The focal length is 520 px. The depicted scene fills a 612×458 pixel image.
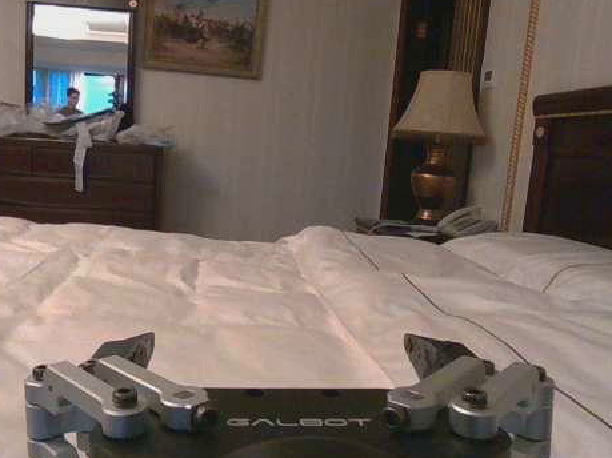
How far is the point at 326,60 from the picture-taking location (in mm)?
3722

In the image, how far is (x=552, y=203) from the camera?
2.049m

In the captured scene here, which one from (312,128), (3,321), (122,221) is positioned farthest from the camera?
(312,128)

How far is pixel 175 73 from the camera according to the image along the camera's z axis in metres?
3.511

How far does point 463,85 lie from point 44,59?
2614 millimetres

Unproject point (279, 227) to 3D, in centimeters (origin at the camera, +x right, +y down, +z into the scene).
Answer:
(-20.2, -1.6, 385.4)

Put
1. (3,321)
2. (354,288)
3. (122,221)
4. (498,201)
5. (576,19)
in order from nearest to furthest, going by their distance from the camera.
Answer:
(3,321) < (354,288) < (576,19) < (498,201) < (122,221)

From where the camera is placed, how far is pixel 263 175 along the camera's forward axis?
3766 mm

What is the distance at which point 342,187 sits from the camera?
3903 millimetres

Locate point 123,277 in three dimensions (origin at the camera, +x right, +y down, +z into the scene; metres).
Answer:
(-0.414, 0.110, 1.150)

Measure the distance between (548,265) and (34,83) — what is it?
322.4 centimetres

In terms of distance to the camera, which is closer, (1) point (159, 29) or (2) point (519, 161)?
(2) point (519, 161)

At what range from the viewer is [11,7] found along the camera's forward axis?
3.216 meters

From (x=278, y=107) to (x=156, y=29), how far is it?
980mm

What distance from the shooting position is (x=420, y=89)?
2531 mm

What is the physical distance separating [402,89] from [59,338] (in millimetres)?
3359

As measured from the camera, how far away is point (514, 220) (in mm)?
2358

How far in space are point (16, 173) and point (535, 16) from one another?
281.5 cm

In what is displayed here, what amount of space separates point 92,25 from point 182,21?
1.937ft

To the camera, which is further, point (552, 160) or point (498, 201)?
point (498, 201)

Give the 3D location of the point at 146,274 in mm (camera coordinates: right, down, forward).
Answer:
(-372, 107, 1184)

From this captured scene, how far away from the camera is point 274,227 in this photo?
12.620ft

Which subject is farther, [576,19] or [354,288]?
[576,19]
